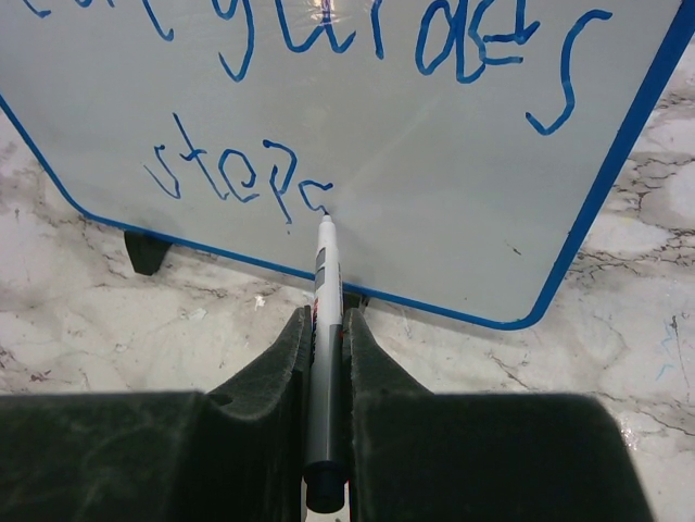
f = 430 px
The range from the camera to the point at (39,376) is 0.272 metres.
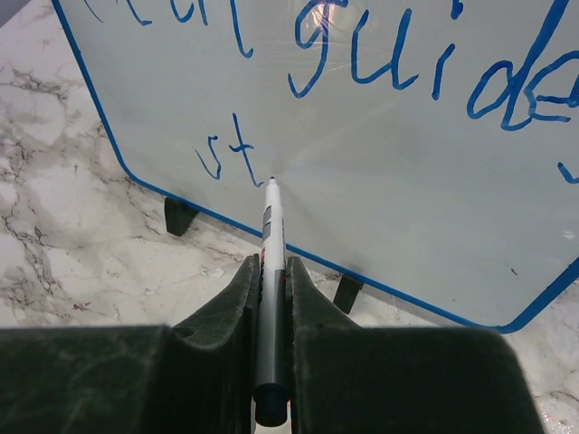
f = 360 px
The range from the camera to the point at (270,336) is 0.101 metres.
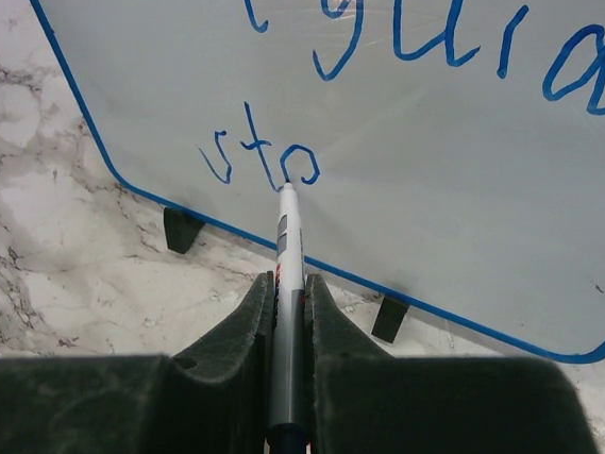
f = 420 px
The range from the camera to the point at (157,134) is 0.225 metres.
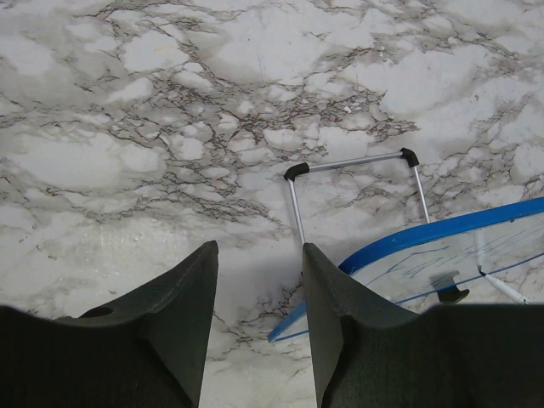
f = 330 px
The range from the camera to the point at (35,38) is 0.282 metres.
